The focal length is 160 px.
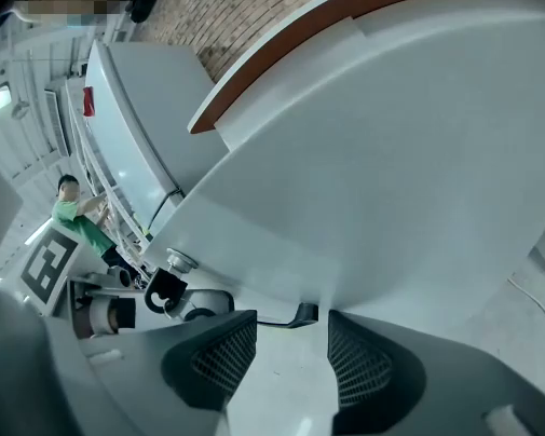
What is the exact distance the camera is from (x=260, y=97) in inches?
10.38

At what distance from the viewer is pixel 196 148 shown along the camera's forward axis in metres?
0.619

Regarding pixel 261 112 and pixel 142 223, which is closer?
pixel 261 112

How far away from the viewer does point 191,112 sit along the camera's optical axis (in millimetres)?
541

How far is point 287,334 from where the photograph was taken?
56.4cm

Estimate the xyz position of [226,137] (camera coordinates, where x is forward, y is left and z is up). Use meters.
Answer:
(0.344, 0.104, 0.176)

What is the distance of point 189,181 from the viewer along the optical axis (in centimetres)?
56.6

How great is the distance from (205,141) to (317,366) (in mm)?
940

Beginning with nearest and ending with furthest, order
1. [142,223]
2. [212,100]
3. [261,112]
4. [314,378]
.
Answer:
[212,100] < [261,112] < [314,378] < [142,223]

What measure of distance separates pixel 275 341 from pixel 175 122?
37.50 inches

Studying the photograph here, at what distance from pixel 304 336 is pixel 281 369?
6.03 inches

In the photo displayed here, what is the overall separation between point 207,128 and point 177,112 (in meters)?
0.378

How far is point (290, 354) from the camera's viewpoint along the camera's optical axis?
19.00 inches

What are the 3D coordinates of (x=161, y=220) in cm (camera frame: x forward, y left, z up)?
(62.8, 46.0, -0.5)

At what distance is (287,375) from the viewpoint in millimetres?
426

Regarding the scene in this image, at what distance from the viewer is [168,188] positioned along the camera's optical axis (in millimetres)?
505

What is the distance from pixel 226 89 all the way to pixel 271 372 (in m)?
0.809

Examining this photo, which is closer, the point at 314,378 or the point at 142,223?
the point at 314,378

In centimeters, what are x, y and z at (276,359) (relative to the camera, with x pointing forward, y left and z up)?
(49.2, -0.1, -53.0)

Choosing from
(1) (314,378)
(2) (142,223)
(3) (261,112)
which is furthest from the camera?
(2) (142,223)

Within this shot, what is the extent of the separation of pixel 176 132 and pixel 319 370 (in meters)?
0.979

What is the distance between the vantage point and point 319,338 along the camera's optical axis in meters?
0.481
